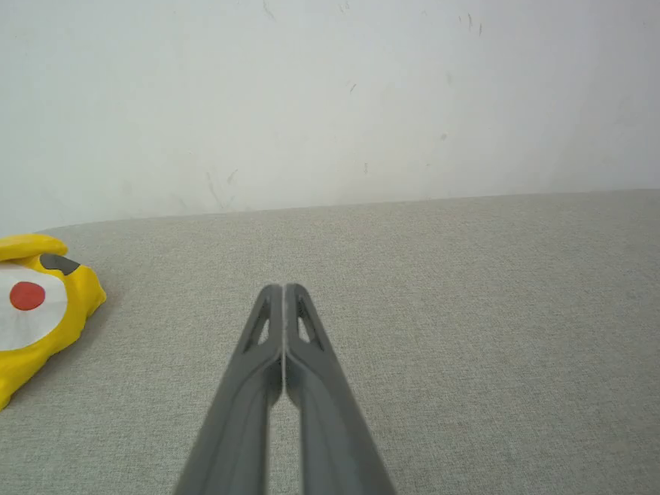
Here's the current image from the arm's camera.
Q: Find the distance between the spot at 424,210 and the camera.
A: 19.2 in.
Q: What distance is the spot at 573,286 from the camera at?
A: 13.4 in.
Q: closer one? the spot at 130,303 / the spot at 88,348
A: The spot at 88,348.
Q: How do the spot at 238,98 and the spot at 202,349 compare, which is closer to the camera?
A: The spot at 202,349.
Q: What depth would a depth sensor at the camera report for the spot at 101,491?
A: 7.8 in.
